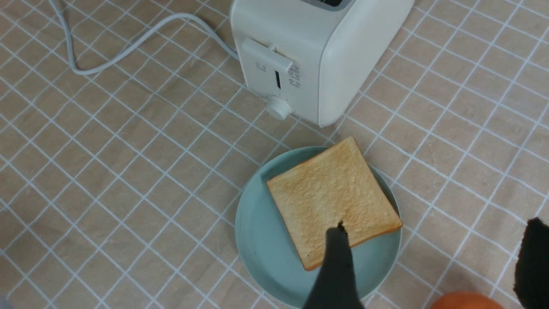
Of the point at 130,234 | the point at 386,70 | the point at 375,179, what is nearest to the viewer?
the point at 375,179

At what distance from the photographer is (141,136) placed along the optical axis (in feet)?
1.771

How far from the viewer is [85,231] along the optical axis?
495 mm

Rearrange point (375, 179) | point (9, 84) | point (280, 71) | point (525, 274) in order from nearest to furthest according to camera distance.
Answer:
point (525, 274), point (280, 71), point (375, 179), point (9, 84)

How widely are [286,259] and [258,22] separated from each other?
10.15 inches

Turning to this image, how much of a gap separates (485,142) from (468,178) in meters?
0.054

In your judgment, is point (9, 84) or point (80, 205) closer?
point (80, 205)

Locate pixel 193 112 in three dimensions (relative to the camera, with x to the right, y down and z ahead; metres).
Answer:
(-0.125, -0.069, 0.544)

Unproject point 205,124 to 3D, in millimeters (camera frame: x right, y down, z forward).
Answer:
(-106, -51, 535)

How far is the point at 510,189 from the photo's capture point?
1.475ft

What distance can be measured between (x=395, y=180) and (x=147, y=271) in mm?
316

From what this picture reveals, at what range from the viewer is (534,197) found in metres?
0.442

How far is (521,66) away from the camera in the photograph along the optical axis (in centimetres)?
51.0

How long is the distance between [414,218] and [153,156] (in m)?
0.342

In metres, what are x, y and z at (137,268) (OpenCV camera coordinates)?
(-0.174, 0.128, 0.468)

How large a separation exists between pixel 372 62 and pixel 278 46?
0.153m

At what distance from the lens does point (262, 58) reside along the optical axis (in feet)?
1.258

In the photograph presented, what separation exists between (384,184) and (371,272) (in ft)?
0.332

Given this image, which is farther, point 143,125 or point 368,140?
point 143,125

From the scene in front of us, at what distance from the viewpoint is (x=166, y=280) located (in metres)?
0.458

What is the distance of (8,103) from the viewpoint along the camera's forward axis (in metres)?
0.594

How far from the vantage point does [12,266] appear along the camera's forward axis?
490 millimetres

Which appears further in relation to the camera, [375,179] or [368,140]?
[368,140]
